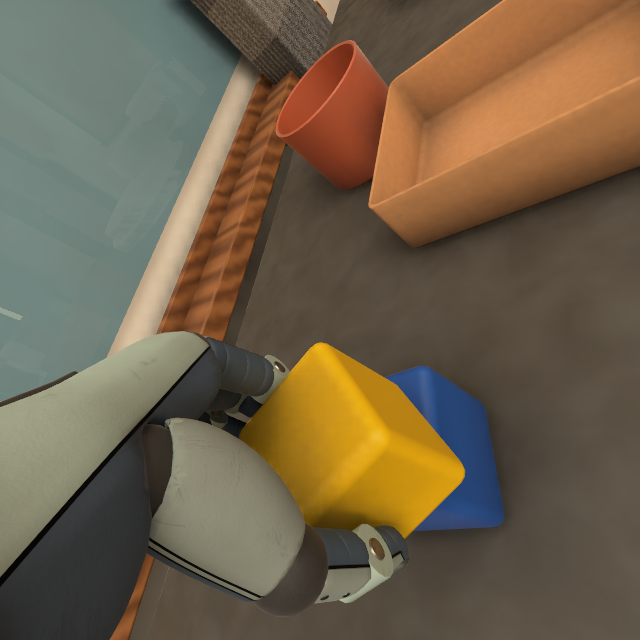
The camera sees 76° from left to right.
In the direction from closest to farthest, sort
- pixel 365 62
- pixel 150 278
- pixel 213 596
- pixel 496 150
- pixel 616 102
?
1. pixel 616 102
2. pixel 496 150
3. pixel 213 596
4. pixel 365 62
5. pixel 150 278

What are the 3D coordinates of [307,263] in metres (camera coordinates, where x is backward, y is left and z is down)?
(-0.443, 0.014, -0.061)

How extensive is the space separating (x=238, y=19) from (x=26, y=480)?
0.930 meters

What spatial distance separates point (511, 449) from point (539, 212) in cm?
15.2

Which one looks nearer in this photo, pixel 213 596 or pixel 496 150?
pixel 496 150

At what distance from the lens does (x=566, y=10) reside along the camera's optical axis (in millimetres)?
292

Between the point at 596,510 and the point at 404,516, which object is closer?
the point at 404,516

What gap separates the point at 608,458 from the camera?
183mm

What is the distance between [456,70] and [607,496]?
330 millimetres

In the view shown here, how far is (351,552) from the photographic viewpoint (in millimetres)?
100

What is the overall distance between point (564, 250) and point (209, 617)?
360 millimetres

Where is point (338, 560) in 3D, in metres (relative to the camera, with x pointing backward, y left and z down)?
(-0.094, -0.004, 0.055)

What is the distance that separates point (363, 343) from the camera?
32.6cm

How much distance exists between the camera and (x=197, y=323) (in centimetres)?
59.9

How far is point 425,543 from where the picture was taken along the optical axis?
0.223m

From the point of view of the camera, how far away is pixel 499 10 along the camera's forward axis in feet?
0.984

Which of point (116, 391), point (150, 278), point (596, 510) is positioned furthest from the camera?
point (150, 278)

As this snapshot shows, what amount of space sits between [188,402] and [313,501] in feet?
0.149

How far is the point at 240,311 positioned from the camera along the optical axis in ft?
2.471

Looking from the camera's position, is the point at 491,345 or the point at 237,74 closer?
the point at 491,345

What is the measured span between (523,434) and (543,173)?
0.500 ft

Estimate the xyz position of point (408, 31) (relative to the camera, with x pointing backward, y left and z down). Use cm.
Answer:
(-51.9, -11.2, -36.5)

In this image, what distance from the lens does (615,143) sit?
219mm
